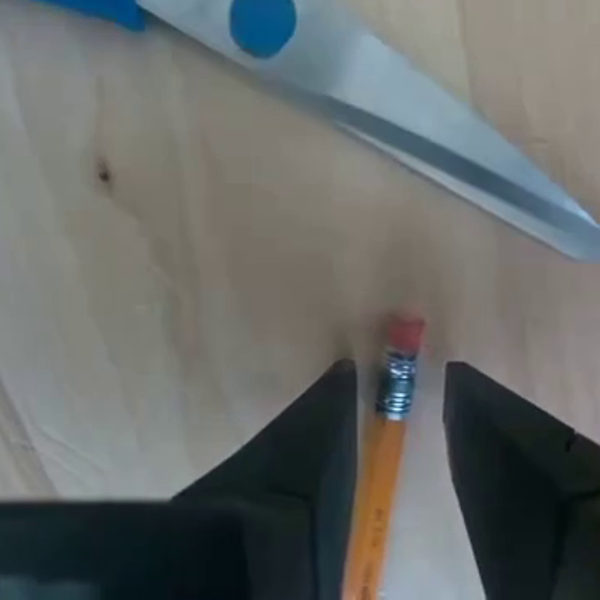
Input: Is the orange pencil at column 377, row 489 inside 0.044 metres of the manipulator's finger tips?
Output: yes
